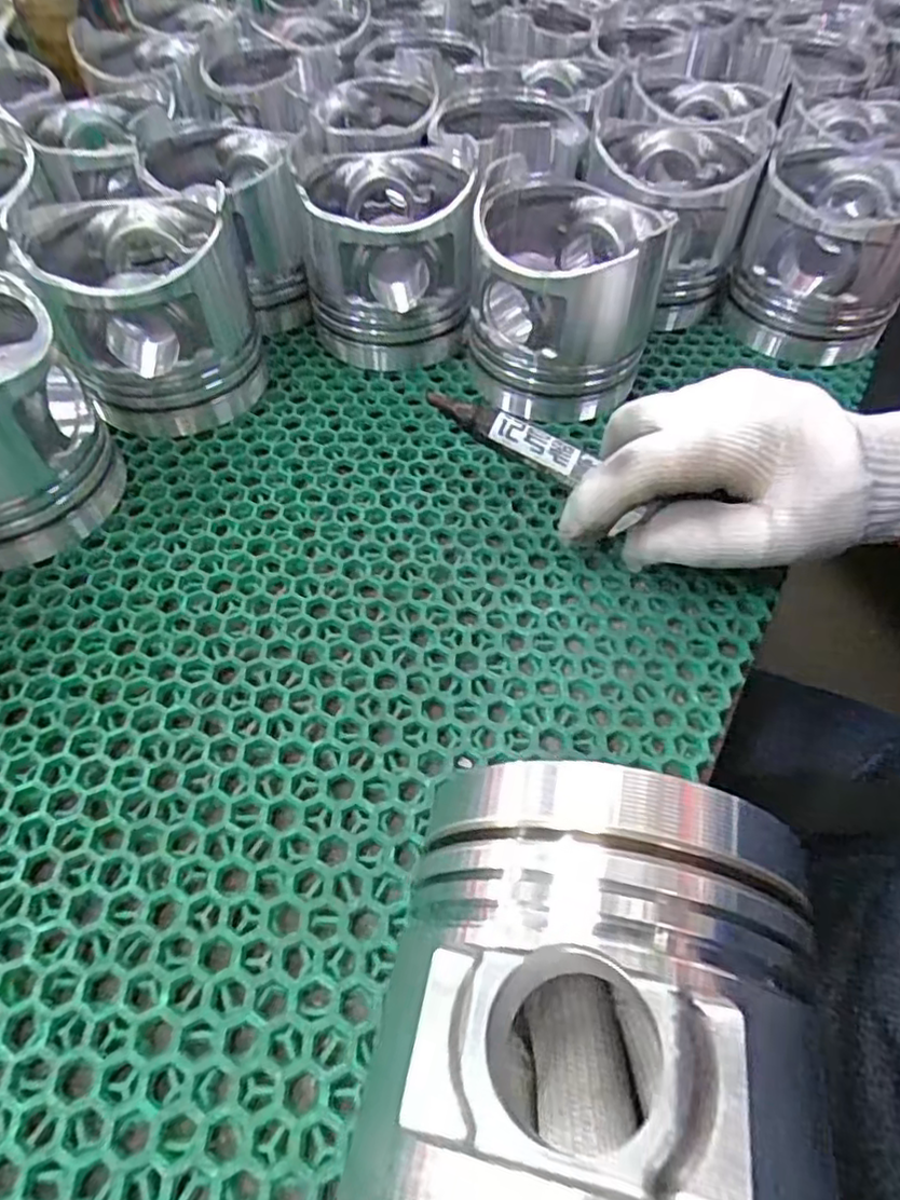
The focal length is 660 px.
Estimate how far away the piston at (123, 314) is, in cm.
31.5
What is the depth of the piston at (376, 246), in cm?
34.9
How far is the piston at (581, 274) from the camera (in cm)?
32.5
